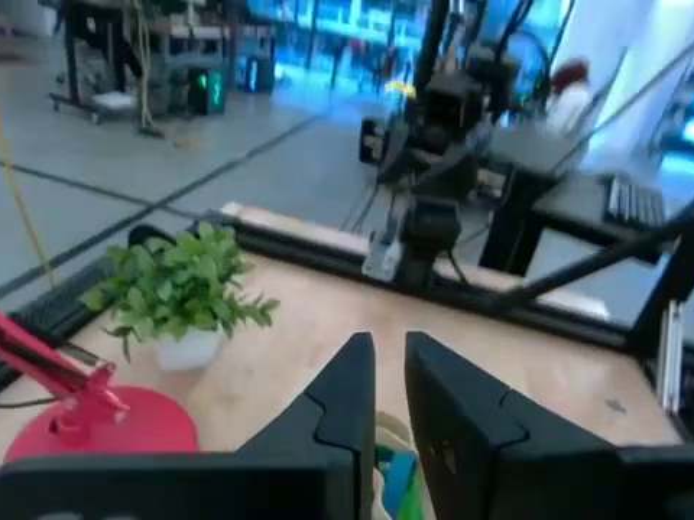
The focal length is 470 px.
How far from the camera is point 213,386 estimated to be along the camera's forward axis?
0.498 m

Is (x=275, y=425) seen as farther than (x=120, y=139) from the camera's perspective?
No

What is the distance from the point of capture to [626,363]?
70.1 cm

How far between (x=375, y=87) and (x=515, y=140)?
4.159m

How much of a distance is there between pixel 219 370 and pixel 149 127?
431.4 cm

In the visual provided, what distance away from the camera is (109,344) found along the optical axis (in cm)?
52.1

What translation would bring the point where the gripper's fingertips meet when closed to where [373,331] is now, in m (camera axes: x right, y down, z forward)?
(0.028, 0.079, 0.537)

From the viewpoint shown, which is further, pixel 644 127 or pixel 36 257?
pixel 644 127

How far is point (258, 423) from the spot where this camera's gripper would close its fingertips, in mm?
397

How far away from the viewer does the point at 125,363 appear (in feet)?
1.647

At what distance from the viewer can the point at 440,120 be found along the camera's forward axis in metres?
0.511

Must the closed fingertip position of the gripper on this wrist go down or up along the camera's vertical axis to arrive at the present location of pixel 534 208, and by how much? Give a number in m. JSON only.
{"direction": "up", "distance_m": 0.142}

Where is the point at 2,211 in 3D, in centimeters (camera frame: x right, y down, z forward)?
(-182.7, -25.6, 244.0)

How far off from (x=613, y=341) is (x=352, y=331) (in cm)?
41.6

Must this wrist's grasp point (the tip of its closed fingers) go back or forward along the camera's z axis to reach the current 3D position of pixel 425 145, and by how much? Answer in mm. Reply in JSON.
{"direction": "forward", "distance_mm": 407}

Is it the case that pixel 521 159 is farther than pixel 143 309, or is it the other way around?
pixel 521 159

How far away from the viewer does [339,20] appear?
4.975 m

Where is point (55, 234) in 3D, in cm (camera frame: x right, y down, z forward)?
(-148.2, -12.8, 235.1)

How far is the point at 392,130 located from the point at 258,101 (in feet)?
18.159

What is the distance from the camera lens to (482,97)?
48.9cm

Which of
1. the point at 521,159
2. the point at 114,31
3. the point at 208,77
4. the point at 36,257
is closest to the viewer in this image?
the point at 521,159

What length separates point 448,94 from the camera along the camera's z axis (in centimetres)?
49.1

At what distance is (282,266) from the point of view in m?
0.759

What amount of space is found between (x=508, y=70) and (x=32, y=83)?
573.9 cm

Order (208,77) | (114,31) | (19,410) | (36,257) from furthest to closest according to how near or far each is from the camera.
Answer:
(208,77) → (114,31) → (36,257) → (19,410)

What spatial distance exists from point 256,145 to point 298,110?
1.326 m

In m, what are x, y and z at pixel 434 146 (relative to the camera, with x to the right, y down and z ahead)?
(0.095, -0.124, 0.513)
